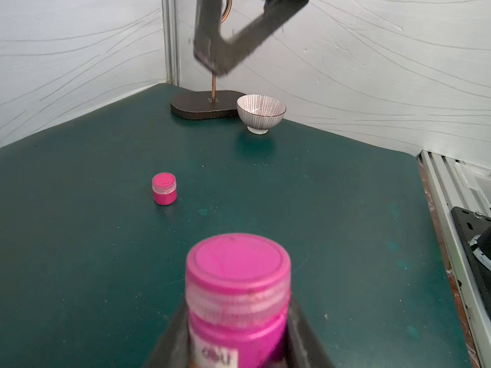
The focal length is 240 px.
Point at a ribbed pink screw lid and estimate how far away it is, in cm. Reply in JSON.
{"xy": [237, 265], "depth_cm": 7.4}
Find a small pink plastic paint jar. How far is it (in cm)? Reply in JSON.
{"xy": [163, 180], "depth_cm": 34.5}
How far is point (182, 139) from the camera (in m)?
0.499
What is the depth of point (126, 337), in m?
0.225
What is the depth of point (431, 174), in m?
0.507
